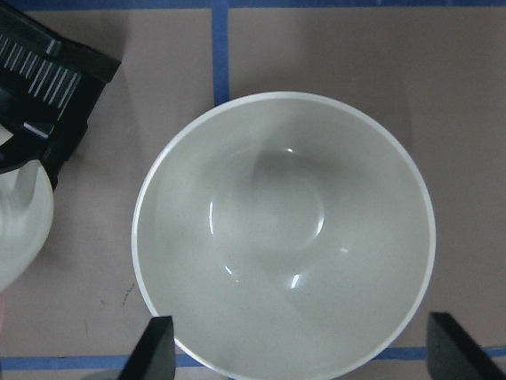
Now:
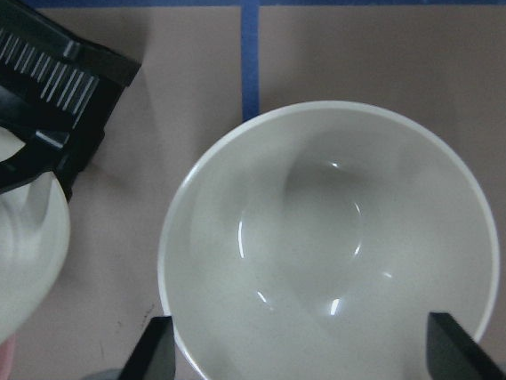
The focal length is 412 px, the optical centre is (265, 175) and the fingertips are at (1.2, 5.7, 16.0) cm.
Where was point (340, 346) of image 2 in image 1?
[302, 317]
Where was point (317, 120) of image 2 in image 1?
[274, 109]
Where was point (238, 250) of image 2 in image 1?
[210, 231]
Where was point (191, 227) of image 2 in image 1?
[164, 208]
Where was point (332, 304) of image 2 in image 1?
[295, 279]
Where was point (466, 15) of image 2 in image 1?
[416, 16]
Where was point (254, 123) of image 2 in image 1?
[218, 111]
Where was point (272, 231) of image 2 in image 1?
[242, 214]
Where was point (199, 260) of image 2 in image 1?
[172, 239]
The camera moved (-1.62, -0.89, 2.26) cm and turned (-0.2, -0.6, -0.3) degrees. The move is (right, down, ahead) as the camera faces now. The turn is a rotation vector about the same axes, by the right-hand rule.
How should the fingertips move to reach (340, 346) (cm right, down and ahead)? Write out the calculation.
Match in image 1: (302, 317)
Lens distortion: small
Corrected for the turn = (302, 317) rotated by (0.2, 0.6, 0.3) degrees = (306, 316)
Shift in x = 306 - 340 = -34 px
Pixels from centre = 306 - 265 = 41 px
Depth = (focal length * move right - pixels from centre * move ahead) / shift = (412 * (-1.62) - 41 * 2.26) / (-34) = (-667.44 - 92.66) / (-34) = -760.1 / (-34) = 22.4 cm
Right of the camera = (x - centre x) * depth / focal length = (340 - 265) * 22.4 / 412 = 4.1 cm
Down from the camera = (y - centre y) * depth / focal length = (346 - 175) * 22.4 / 412 = 9.3 cm
Offset = (right, down, depth) - fingertips = (4.1, 9.3, 22.4) - (1.2, 5.7, 16.0) = (2.9, 3.6, 6.4) cm
Between the fingers? no
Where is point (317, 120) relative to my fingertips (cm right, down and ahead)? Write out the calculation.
Match in image 1: (274, 109)
Lens distortion: small
Corrected for the turn = (274, 109) rotated by (0.2, 0.6, 0.3) degrees = (279, 108)
Shift in x = 279 - 317 = -38 px
Pixels from centre = 279 - 265 = 14 px
Depth = (focal length * move right - pixels from centre * move ahead) / shift = (412 * (-1.62) - 14 * 2.26) / (-38) = (-667.44 - 31.64) / (-38) = -699.08 / (-38) = 18.4 cm
Right of the camera = (x - centre x) * depth / focal length = (317 - 265) * 18.4 / 412 = 2.3 cm
Down from the camera = (y - centre y) * depth / focal length = (120 - 175) * 18.4 / 412 = -2.5 cm
Offset = (right, down, depth) - fingertips = (2.3, -2.5, 18.4) - (1.2, 5.7, 16.0) = (1.1, -8.2, 2.4) cm
Between the fingers? no
